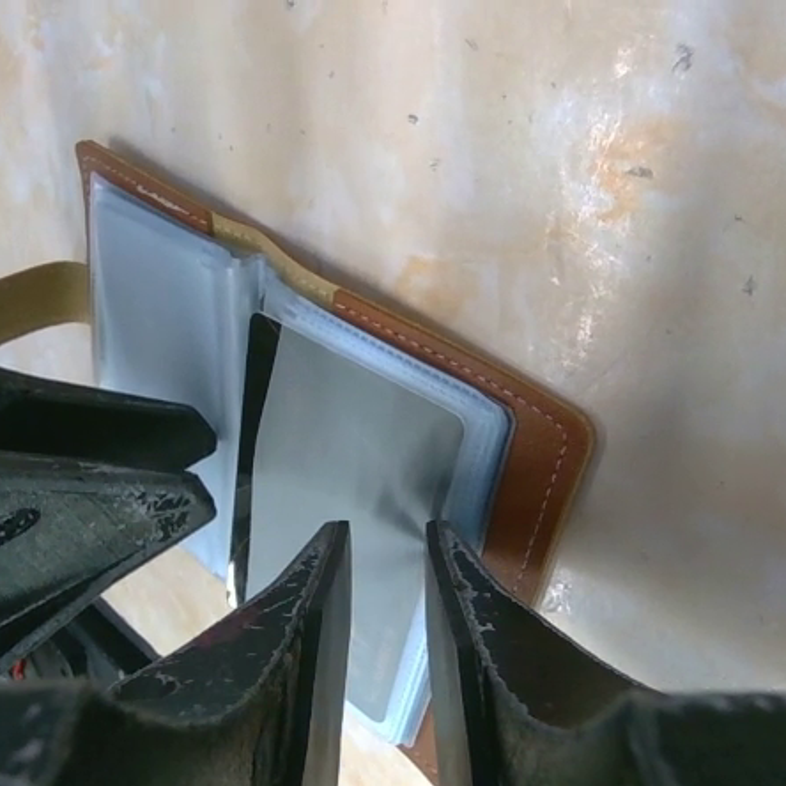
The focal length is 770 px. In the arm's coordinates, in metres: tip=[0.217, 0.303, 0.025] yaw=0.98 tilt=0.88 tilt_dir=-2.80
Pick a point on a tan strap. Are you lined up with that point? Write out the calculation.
Tan strap: pixel (36, 300)
Spot straight below the gripper: (410, 524)
Error right in the picture ≈ -0.123 m
Error up in the picture ≈ 0.028 m
Picture right, in the arm's axes = (cos(yaw), sin(yaw)) = (cos(0.98), sin(0.98)) = (0.557, 0.830)
Picture up, in the arm's axes = (-sin(yaw), cos(yaw)) = (-0.830, 0.557)
Move = error right × picture right + error up × picture up = -0.123 × (0.557, 0.830) + 0.028 × (-0.830, 0.557) = (-0.092, -0.086) m
New position = tip + move = (0.217, 0.303) + (-0.092, -0.086) = (0.125, 0.217) m
Length of the move = √((-0.092)² + (-0.086)²) = 0.126 m
Lined up (within 0.02 m)? 0.126 ≥ 0.02, so no
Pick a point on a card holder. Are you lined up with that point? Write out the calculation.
Card holder: pixel (400, 434)
Spot straight below the gripper: (410, 524)
Error right in the picture ≈ -0.004 m
Error up in the picture ≈ 0.018 m
Picture right, in the arm's axes = (cos(yaw), sin(yaw)) = (cos(0.98), sin(0.98)) = (0.557, 0.830)
Picture up, in the arm's axes = (-sin(yaw), cos(yaw)) = (-0.830, 0.557)
Move = error right × picture right + error up × picture up = -0.004 × (0.557, 0.830) + 0.018 × (-0.830, 0.557) = (-0.017, 0.007) m
New position = tip + move = (0.217, 0.303) + (-0.017, 0.007) = (0.200, 0.310) m
Length of the move = √((-0.017)² + 0.007²) = 0.018 m
Lined up (within 0.02 m)? 0.018 < 0.02, so yes
